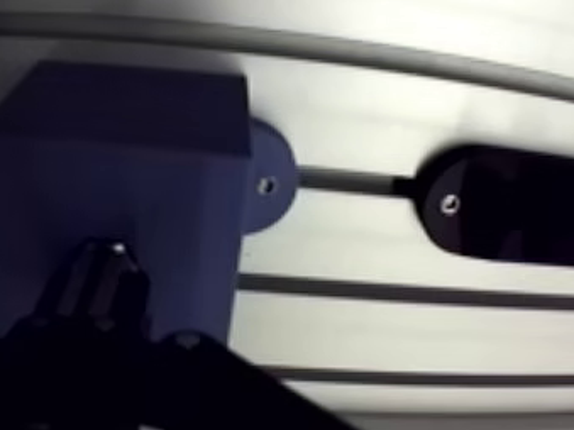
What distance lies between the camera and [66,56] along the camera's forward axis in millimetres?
214

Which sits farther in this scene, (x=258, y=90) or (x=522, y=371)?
(x=522, y=371)

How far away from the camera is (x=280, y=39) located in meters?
0.22

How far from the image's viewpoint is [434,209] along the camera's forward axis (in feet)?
0.80

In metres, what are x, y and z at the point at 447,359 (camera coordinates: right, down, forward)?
(0.077, 0.068, 0.297)

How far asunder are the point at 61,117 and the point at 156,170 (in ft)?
0.11

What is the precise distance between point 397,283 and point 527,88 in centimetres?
9.7

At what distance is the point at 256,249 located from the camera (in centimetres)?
25.9

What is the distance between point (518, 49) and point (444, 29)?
31mm

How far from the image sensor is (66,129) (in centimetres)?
16.4

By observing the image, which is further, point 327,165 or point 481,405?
point 481,405

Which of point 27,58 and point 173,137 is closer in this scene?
point 173,137

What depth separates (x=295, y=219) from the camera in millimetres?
253

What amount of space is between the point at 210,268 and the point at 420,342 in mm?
146

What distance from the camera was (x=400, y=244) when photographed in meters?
0.26

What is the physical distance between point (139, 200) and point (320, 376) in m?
0.17

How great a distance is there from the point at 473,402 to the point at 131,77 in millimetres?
232

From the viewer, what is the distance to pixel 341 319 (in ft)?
0.92

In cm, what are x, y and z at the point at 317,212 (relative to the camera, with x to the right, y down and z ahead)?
(1.2, -0.1, 25.3)

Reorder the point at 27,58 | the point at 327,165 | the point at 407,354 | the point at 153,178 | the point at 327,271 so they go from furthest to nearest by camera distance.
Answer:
1. the point at 407,354
2. the point at 327,271
3. the point at 327,165
4. the point at 27,58
5. the point at 153,178

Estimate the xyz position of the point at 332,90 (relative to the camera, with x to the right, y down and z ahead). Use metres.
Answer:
(0.017, -0.044, 0.228)

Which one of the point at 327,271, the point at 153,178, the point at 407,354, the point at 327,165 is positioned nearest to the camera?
the point at 153,178

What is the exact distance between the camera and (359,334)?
0.28m
